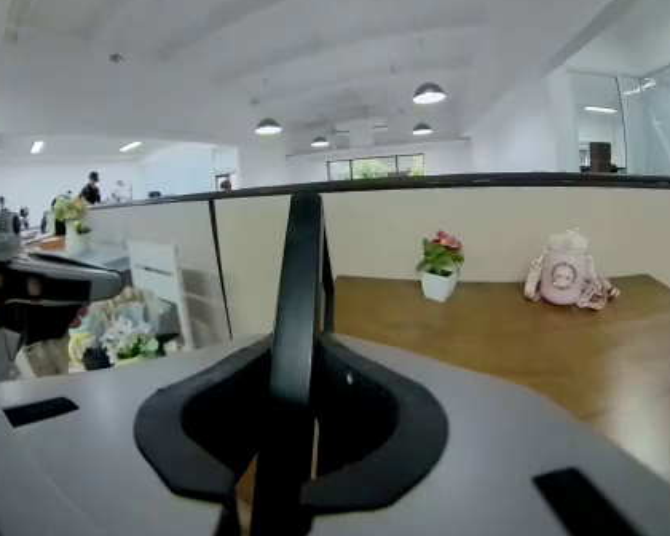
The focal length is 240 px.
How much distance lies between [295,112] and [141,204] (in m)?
5.36

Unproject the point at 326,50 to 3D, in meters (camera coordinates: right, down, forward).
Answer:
(-0.018, -3.669, 3.079)

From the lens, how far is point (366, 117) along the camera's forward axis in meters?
5.14

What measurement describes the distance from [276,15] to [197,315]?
394.7 cm

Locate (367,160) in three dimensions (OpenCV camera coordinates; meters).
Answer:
(0.860, -2.585, 5.506)

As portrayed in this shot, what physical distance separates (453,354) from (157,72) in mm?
5228

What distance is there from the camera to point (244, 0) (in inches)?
70.74

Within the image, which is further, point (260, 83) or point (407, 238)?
point (260, 83)

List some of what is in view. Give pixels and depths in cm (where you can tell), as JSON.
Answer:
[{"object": "white chair", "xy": [165, 281], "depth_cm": 80.7}, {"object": "wooden table", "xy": [573, 354]}, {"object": "pink bottle", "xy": [563, 270]}, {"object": "plant", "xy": [439, 260], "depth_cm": 54.6}]

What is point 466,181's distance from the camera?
581 millimetres

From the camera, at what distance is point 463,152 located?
4.64 meters

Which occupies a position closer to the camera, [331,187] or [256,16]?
[331,187]

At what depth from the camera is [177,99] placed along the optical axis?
312.4 centimetres

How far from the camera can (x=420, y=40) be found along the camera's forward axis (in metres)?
2.84

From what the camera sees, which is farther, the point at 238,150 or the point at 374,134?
the point at 374,134

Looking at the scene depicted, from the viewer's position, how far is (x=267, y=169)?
5.42 metres

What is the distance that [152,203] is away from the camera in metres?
0.95

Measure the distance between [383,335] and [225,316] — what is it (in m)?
0.78
